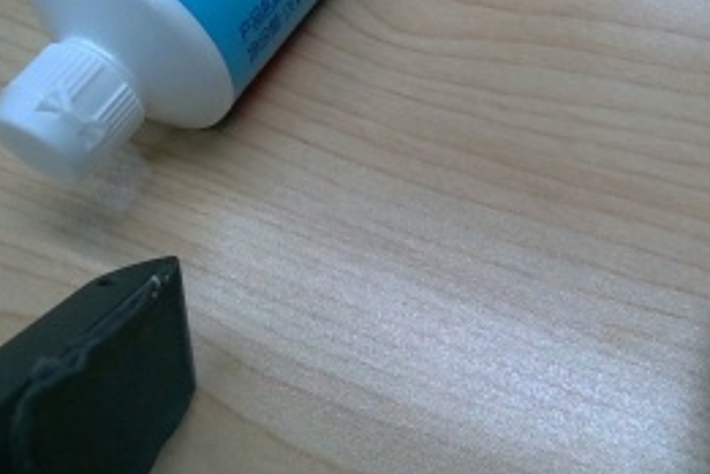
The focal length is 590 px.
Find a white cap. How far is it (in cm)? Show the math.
Pixel: (69, 107)
Opposite edges: (23, 158), (115, 65)
Size in pixels = sqrt((115 - 23)^2 + (158 - 65)^2) = 131 px
Actual size ≈ 2.1 cm
Distance = focal length * actual size / size in pixels = 590 * 2.1 / 131 = 9.5 cm
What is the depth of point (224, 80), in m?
0.103
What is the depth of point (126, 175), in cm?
11.8
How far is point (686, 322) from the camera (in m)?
0.104
